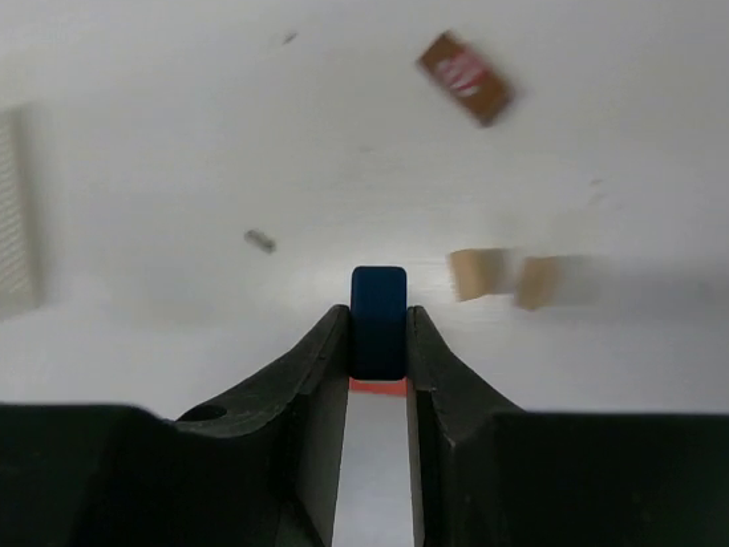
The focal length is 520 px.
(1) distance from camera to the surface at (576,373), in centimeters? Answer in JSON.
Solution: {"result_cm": 33.3}
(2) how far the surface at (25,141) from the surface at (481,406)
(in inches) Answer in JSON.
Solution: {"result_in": 24.3}
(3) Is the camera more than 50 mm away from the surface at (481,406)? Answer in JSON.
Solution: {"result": true}
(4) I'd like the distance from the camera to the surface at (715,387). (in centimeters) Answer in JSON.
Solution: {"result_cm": 30.0}
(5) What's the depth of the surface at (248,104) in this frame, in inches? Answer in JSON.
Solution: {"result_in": 17.3}
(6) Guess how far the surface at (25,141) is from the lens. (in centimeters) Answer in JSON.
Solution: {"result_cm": 55.0}
